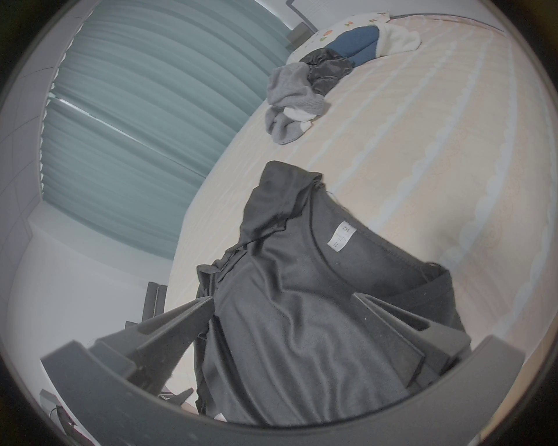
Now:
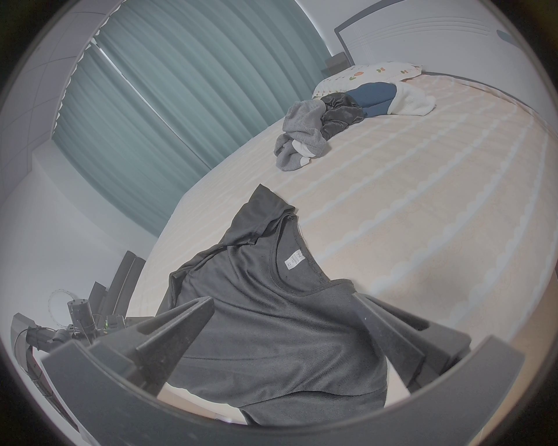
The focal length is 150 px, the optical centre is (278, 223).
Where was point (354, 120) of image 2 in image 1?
[344, 72]
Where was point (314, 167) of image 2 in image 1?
[319, 127]
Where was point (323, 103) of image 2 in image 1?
[304, 63]
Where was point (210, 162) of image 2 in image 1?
[203, 171]
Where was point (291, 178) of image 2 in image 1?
[296, 147]
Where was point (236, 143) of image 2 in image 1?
[223, 145]
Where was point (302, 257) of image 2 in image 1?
[352, 230]
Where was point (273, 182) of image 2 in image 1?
[278, 158]
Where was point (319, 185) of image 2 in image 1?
[336, 141]
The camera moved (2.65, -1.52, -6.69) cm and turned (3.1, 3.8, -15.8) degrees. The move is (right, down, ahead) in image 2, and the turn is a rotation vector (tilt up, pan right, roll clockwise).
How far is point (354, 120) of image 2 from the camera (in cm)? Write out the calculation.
In image 1: (344, 72)
Lens distortion: too large to triangulate
Estimated depth ≈ 37.8 cm
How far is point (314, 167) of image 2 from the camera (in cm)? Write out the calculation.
In image 1: (319, 127)
Lens distortion: too large to triangulate
Estimated depth ≈ 35.2 cm
